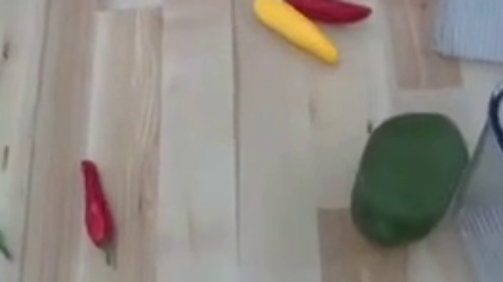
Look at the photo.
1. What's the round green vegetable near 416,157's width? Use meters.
Approx. 0.045 meters.
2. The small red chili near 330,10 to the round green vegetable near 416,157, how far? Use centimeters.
Approx. 12.5 centimeters.
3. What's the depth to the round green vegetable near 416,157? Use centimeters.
Approx. 30.0 centimeters.
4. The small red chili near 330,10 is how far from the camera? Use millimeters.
Approx. 375 millimeters.
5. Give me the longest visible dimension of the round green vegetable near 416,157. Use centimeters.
Approx. 7.4 centimeters.
